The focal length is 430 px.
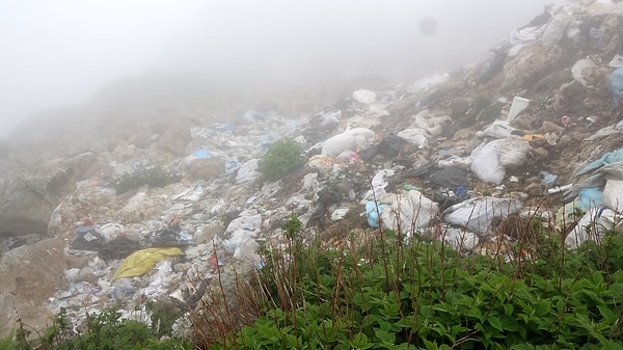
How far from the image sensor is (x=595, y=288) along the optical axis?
1.19m

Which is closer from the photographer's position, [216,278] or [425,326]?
[425,326]

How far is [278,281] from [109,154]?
28.5ft

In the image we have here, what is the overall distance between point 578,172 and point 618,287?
2861mm

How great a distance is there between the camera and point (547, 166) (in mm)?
4121

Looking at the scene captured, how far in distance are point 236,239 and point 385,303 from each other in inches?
140

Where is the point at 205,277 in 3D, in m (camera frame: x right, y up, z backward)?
(-0.99, -0.96, -3.98)

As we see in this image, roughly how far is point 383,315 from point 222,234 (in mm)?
3967

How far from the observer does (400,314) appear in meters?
1.24

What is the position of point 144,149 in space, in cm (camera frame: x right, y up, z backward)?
(-369, 57, -942)

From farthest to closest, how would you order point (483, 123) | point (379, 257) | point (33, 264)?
point (483, 123)
point (33, 264)
point (379, 257)

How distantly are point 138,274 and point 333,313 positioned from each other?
12.4ft

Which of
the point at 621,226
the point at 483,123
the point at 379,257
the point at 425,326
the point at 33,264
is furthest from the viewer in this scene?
the point at 483,123

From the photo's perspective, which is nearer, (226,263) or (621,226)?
(621,226)

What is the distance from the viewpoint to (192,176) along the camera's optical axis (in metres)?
7.47

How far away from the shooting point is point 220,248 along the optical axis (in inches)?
180

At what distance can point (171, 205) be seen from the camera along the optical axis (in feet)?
21.0

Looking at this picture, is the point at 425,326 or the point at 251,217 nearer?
the point at 425,326

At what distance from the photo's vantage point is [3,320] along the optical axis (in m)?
3.81

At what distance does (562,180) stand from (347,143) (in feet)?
9.80

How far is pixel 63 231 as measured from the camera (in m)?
5.81

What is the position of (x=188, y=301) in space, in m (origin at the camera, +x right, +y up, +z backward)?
(-1.04, -1.07, -3.60)

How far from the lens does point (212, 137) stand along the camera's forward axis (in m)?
9.55
